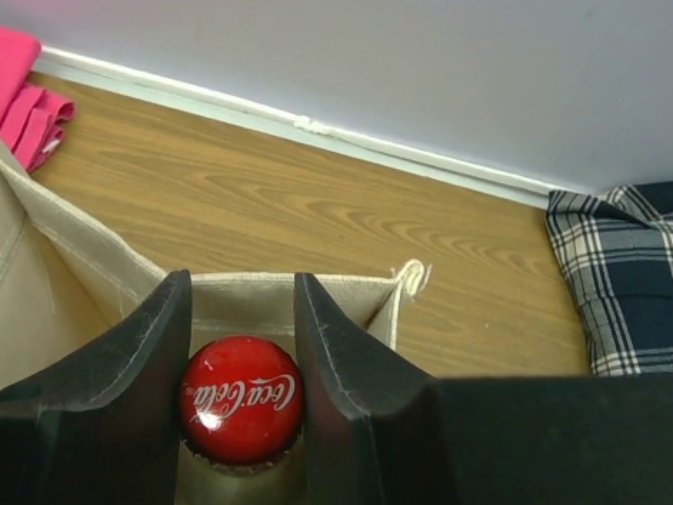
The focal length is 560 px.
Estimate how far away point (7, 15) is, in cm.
55.0
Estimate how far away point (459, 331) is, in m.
0.43
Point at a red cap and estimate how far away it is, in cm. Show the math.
Location: (240, 394)
Edges: (240, 336), (240, 464)
Apparent size = 464 - 336 = 128 px
True size ≈ 2.6 cm
Distance from the camera = focal length * true size / apparent size = 560 * 2.6 / 128 = 11.4 cm
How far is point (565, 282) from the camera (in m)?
0.46
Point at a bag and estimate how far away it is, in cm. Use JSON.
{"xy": [19, 279], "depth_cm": 19.5}
